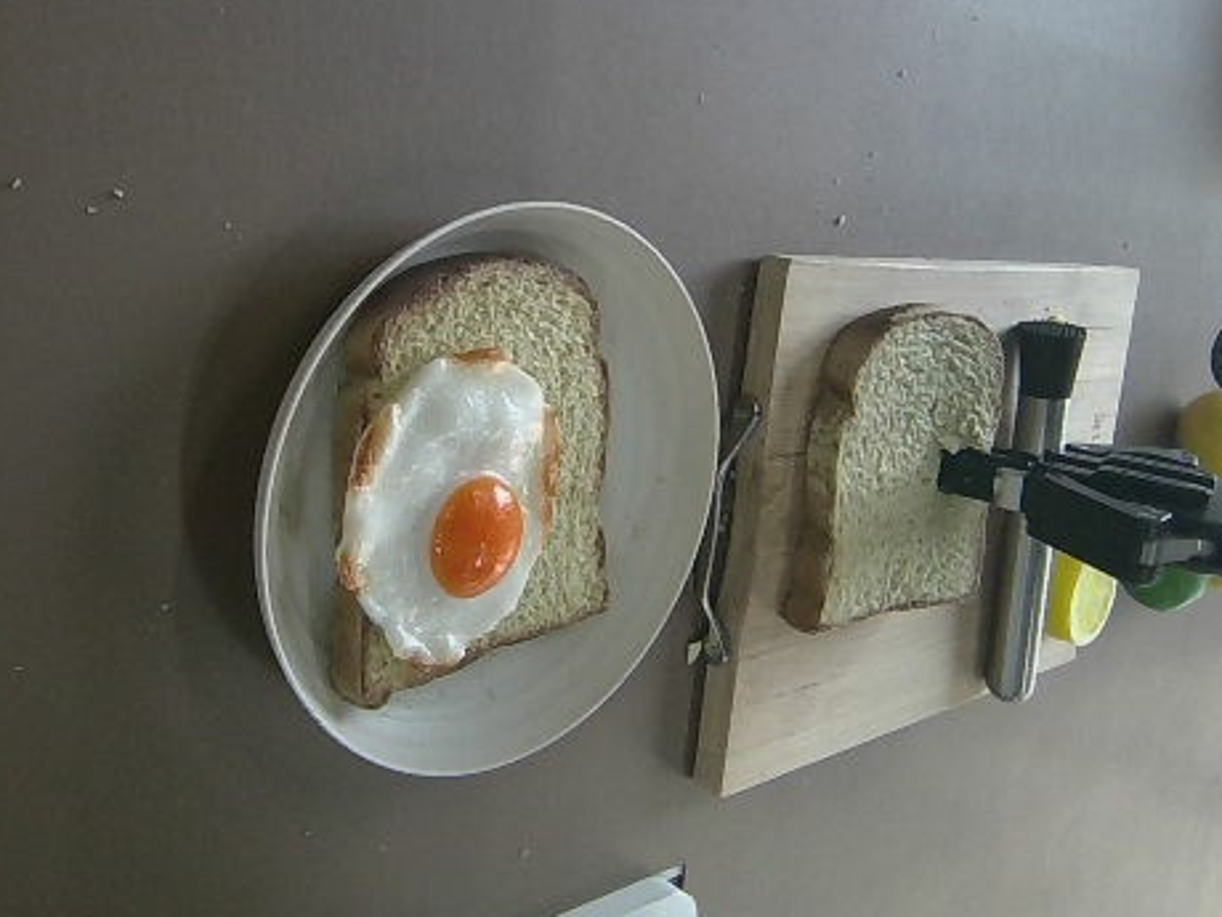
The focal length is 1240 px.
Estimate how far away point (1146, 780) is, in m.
0.891
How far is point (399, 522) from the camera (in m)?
0.382
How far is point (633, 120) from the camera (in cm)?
46.2
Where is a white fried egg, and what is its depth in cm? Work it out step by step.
Pixel: (455, 466)
Edge pixels: (414, 659), (483, 348)
Span in the image = √((483 - 414)² + (659 - 348)²) = 319 px
Real span ≈ 10.2 cm
Distance from the camera = focal length · real span / span in the image = 1240 · 10.2 / 319 = 39.6 cm
